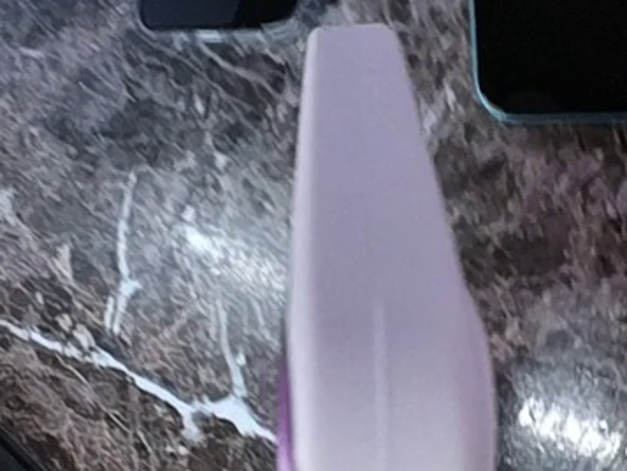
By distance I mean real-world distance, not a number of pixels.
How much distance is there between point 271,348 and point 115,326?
7.8 centimetres

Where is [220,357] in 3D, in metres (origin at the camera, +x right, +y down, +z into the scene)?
(-0.035, 0.045, 0.219)

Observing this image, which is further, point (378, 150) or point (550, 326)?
point (550, 326)

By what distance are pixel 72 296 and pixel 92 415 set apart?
0.058m

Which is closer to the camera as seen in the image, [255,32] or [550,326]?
[550,326]

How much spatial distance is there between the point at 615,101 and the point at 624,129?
10 millimetres

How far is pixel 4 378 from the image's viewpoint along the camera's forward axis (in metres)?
0.297

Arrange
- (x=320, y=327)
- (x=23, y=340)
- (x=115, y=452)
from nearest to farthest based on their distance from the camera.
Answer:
(x=320, y=327) → (x=115, y=452) → (x=23, y=340)

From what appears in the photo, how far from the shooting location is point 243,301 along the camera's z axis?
0.211 m

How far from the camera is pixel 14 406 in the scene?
0.974 feet

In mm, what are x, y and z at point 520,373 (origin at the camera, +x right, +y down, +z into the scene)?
(61, 42, 168)

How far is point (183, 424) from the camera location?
235 mm

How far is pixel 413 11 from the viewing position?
0.548 feet

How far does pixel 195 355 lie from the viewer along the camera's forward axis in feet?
0.738

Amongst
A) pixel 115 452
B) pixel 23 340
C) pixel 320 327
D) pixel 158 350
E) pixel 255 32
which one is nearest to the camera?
pixel 320 327

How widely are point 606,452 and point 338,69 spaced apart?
149 millimetres

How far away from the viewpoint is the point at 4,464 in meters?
0.316

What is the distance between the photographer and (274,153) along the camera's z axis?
196 mm

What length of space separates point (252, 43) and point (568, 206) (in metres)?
0.114

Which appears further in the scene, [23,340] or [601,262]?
[23,340]

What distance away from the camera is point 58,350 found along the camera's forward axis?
267mm

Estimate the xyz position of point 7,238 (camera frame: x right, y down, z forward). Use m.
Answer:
(-0.152, 0.003, 0.274)

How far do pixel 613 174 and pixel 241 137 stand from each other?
11.9 centimetres
